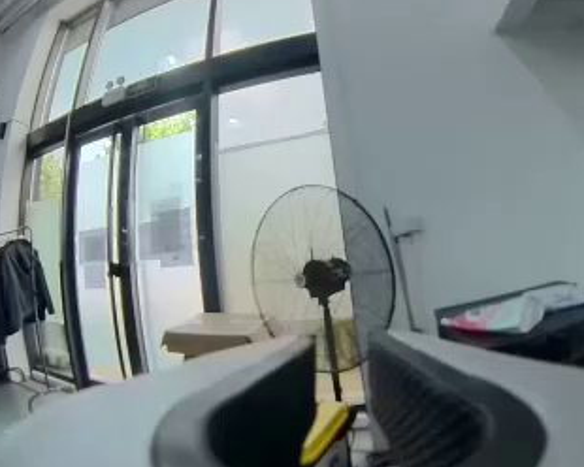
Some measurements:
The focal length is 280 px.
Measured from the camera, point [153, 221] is 214 cm away.
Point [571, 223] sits 112 cm from the camera.
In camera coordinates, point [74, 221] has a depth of 238 cm.
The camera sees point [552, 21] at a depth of 107 cm.
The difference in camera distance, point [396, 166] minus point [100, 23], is -112 cm.
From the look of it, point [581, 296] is 64 cm from the camera.
